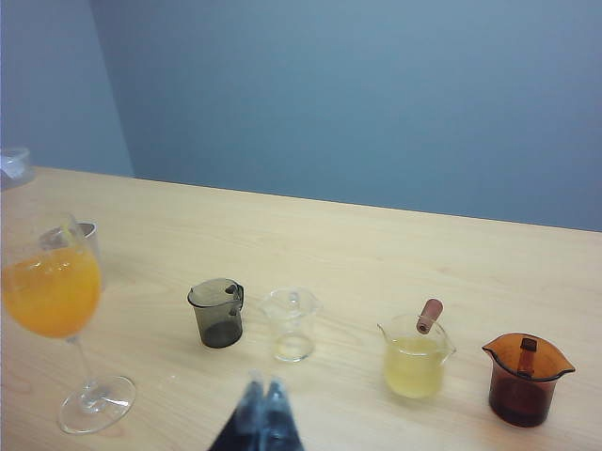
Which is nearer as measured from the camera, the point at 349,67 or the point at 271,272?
the point at 271,272

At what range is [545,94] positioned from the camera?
96.7cm

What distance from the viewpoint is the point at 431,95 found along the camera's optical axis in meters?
1.064

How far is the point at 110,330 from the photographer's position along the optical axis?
1.781ft

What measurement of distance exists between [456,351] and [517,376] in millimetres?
113

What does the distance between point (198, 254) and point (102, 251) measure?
17.8 cm

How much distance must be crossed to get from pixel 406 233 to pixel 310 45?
0.657 metres

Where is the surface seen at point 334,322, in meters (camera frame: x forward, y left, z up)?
(0.527, -0.034, -0.122)

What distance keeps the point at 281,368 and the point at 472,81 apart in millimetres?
849

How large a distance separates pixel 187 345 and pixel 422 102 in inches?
33.31

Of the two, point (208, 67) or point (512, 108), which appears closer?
point (512, 108)

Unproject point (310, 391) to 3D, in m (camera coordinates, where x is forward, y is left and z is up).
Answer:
(0.431, -0.004, -0.168)

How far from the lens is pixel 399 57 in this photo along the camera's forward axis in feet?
3.463

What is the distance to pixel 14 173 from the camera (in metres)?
1.115

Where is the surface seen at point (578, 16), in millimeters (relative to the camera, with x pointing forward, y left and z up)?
(884, -565, 431)

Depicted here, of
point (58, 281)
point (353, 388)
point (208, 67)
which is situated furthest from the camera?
point (208, 67)

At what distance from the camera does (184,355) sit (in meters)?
0.492

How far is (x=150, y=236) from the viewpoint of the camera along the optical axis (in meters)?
0.786

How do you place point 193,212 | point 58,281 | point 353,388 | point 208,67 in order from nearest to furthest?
point 58,281, point 353,388, point 193,212, point 208,67

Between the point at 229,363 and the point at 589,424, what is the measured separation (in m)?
0.351

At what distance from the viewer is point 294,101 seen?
48.30 inches

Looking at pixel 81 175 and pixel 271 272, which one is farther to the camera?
pixel 81 175

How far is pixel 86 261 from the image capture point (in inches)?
14.53
